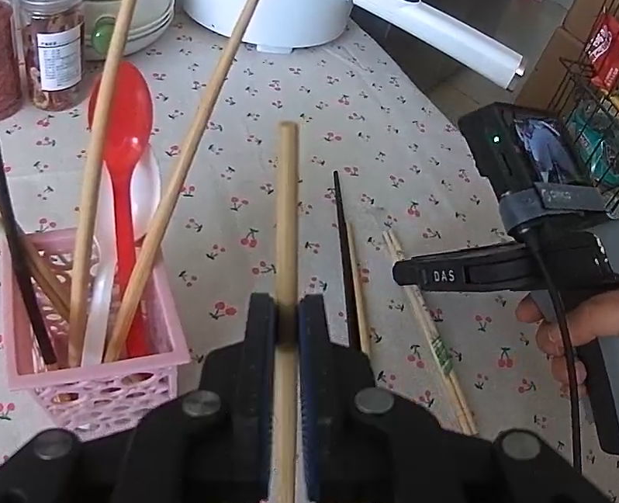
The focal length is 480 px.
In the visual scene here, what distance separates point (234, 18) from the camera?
0.46 metres

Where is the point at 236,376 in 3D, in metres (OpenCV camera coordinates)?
(-0.014, 0.024, 0.089)

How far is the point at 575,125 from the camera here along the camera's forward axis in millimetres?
533

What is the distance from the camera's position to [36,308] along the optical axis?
19.5cm

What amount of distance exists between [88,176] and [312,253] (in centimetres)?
21.4

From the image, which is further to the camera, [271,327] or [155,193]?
[155,193]

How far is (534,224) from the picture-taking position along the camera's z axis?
21.8 cm

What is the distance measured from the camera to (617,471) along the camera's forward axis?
29.3 cm

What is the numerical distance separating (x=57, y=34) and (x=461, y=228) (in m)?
0.38

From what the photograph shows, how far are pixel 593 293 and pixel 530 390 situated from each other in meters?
0.15

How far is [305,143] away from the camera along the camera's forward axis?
43.4 centimetres

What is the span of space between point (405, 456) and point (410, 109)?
489 mm

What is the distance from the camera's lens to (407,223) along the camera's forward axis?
1.327ft

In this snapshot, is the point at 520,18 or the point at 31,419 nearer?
the point at 31,419

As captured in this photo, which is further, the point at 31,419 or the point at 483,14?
the point at 483,14

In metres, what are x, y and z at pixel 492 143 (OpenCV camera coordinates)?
(0.098, -0.055, 0.236)

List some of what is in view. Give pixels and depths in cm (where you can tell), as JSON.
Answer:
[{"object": "red spoon", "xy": [122, 137], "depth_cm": 17.6}, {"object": "single wooden chopstick", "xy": [285, 213], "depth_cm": 13.8}, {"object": "pink basket", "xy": [95, 359]}]

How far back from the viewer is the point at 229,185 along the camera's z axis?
381 millimetres
